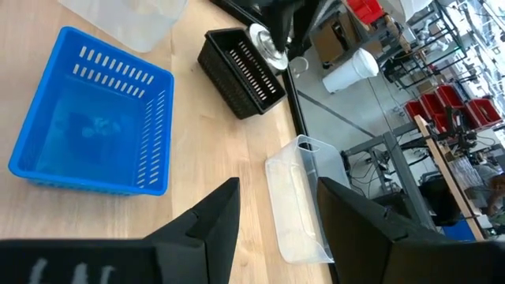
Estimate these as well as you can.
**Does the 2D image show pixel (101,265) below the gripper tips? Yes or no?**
Yes

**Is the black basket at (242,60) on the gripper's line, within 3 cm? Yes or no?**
No

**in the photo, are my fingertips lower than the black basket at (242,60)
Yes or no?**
Yes

